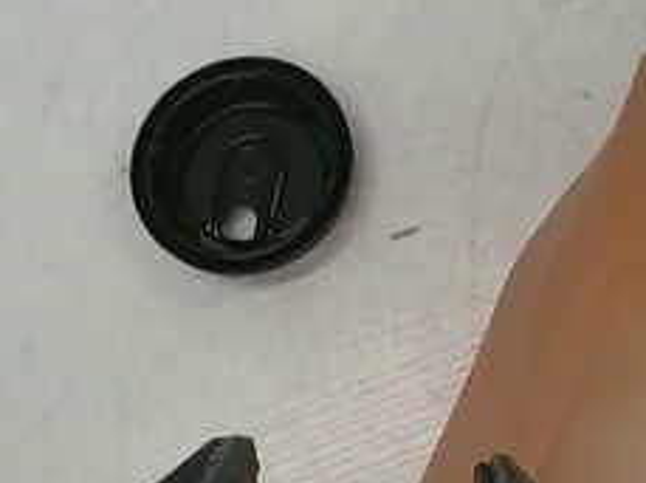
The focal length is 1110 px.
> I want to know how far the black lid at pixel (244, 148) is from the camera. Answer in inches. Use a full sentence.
From where the picture was taken, the black lid at pixel (244, 148) is about 17.9 inches away.
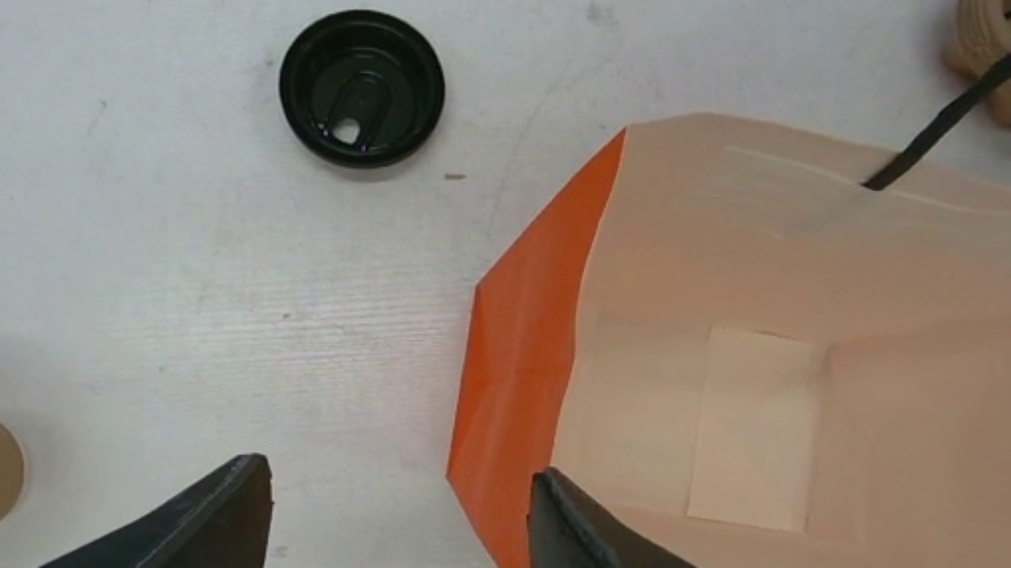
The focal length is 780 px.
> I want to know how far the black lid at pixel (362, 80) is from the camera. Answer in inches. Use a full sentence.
From where the picture was taken, the black lid at pixel (362, 80) is about 17.2 inches away.
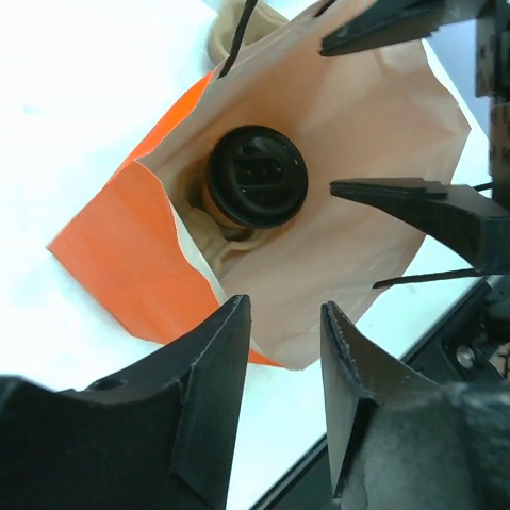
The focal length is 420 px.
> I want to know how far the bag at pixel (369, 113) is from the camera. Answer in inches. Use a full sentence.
From where the picture was taken, the bag at pixel (369, 113) is about 12.1 inches away.
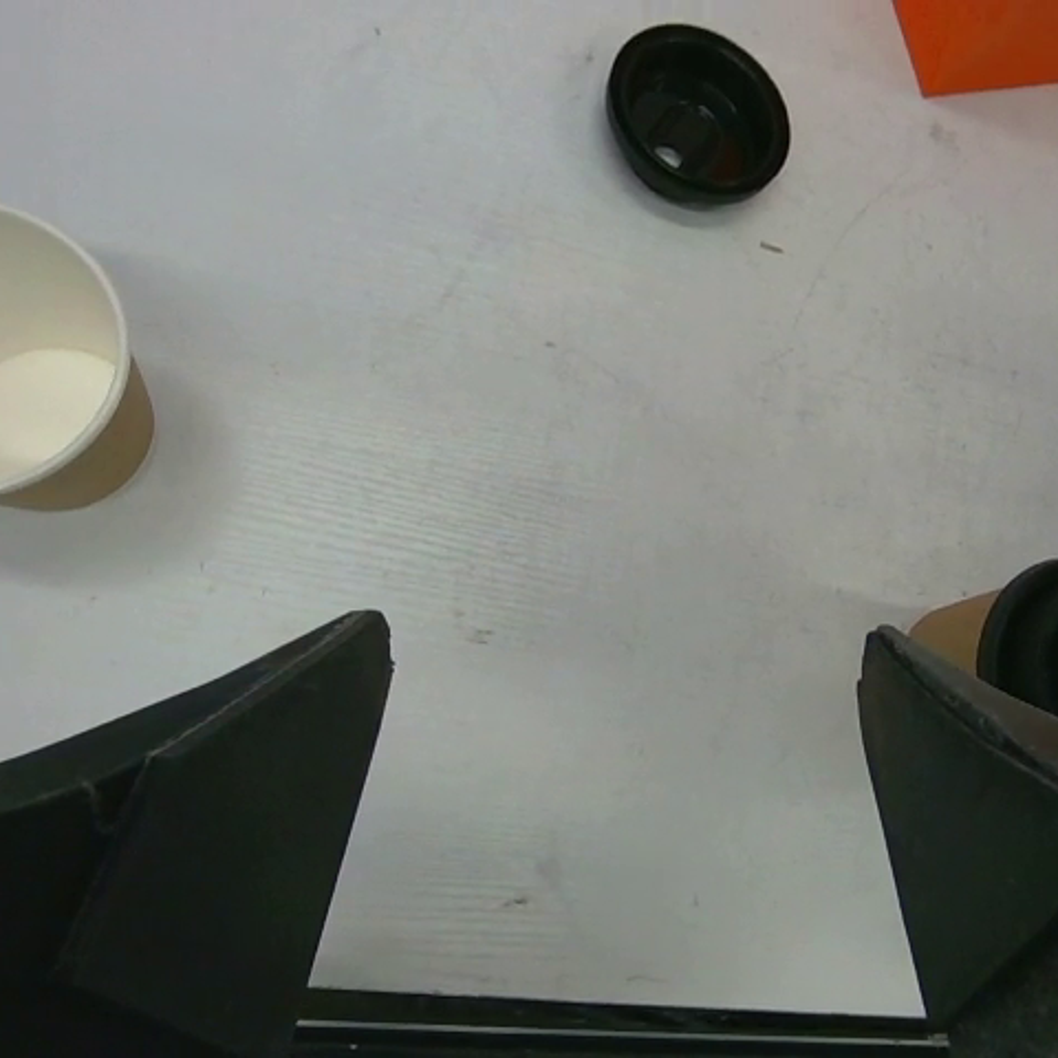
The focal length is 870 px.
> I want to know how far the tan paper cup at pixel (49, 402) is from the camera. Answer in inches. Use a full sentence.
From where the picture was taken, the tan paper cup at pixel (49, 402) is about 12.6 inches away.
